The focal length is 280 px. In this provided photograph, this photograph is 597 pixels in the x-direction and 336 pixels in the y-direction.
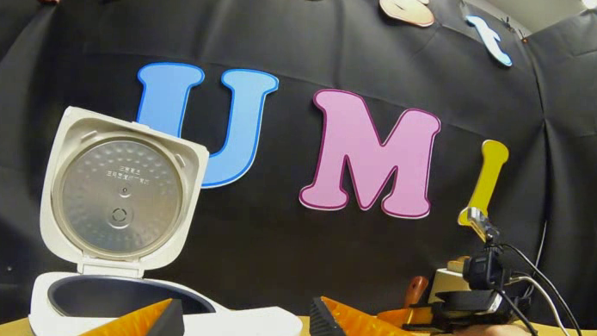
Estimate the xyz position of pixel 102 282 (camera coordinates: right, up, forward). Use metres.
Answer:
(-0.259, -0.178, 0.274)

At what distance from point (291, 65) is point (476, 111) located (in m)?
0.597

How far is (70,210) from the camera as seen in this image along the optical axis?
27.3 cm

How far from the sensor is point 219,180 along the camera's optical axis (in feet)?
1.889

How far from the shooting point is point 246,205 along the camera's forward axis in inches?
23.31

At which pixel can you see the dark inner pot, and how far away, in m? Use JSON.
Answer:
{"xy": [112, 295], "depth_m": 0.276}

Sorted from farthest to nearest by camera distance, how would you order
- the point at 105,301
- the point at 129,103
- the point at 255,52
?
the point at 255,52, the point at 129,103, the point at 105,301

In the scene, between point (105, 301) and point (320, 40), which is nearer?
point (105, 301)

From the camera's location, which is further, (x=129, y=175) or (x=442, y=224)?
(x=442, y=224)

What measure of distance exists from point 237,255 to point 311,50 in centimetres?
60.1

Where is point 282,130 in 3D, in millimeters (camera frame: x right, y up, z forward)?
(-35, 96, 618)

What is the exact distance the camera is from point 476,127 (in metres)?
0.728

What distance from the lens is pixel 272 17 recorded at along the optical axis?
65.8 cm

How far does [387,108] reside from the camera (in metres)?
0.658

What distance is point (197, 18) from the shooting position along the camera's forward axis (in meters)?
0.616

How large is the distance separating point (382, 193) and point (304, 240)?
0.227 meters

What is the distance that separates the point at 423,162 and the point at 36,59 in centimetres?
113.2

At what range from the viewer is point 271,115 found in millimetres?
616
